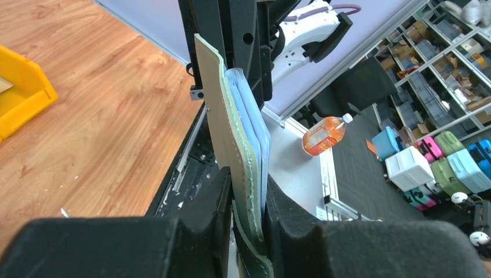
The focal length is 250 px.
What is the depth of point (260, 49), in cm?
21.2
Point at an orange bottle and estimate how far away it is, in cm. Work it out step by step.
Pixel: (322, 136)
Edges: (304, 150), (350, 115)
Span in pixels = √((350 − 304)² + (150 − 115)²) = 58 px
Real span ≈ 20.4 cm
Depth = focal length × real span ÷ span in pixels = 250 × 20.4 ÷ 58 = 87.9 cm
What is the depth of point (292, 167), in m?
0.86
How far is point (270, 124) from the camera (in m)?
0.92
